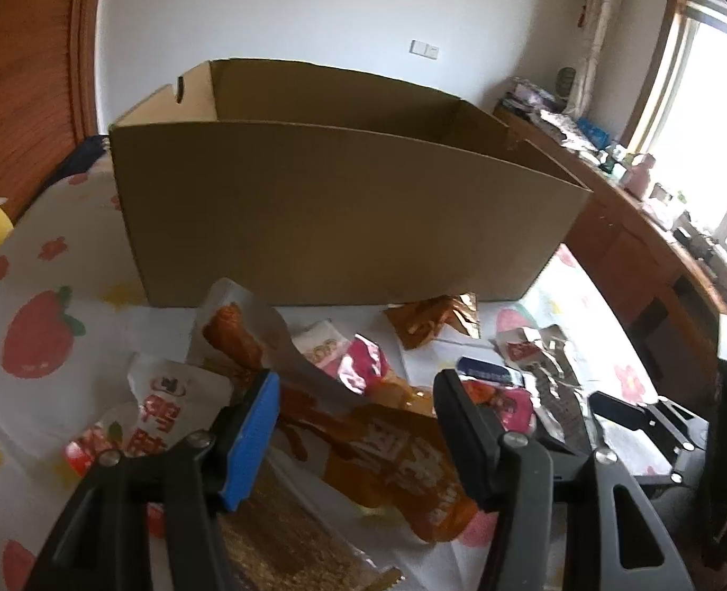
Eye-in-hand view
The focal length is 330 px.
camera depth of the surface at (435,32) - 1380 mm
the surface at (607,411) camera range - 191 mm
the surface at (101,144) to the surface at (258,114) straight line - 850 mm
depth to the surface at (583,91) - 1293 mm
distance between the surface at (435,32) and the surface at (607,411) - 2007 mm
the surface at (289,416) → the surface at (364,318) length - 103 mm
